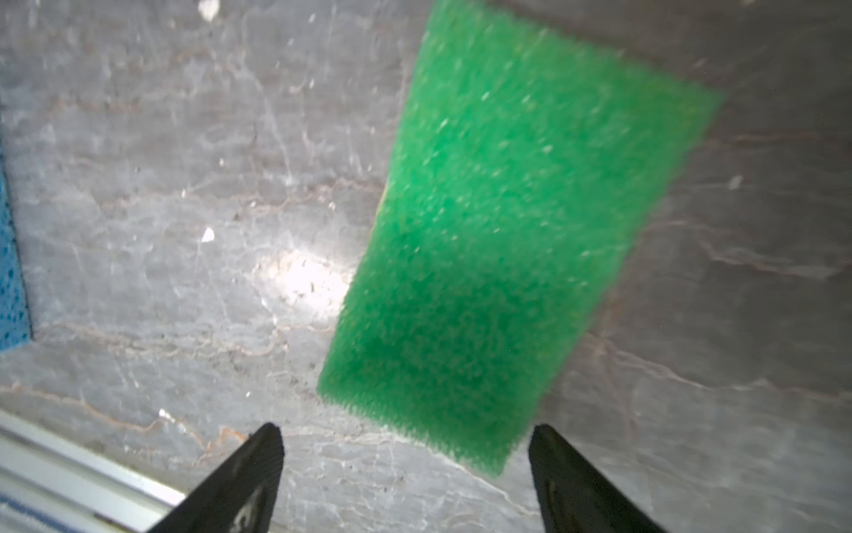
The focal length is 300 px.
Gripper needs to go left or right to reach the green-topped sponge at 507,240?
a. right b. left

a.

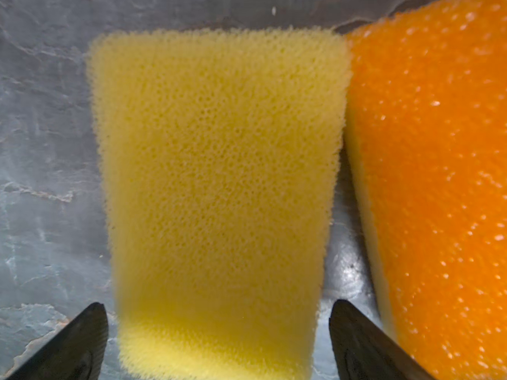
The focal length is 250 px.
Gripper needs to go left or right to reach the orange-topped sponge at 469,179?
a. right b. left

a.

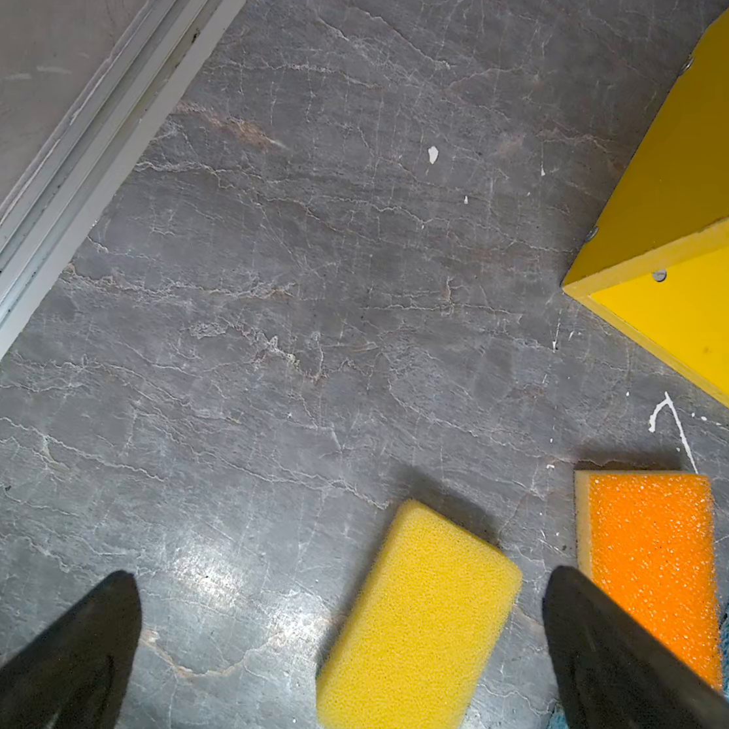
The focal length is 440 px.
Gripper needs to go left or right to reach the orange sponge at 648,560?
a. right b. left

a.

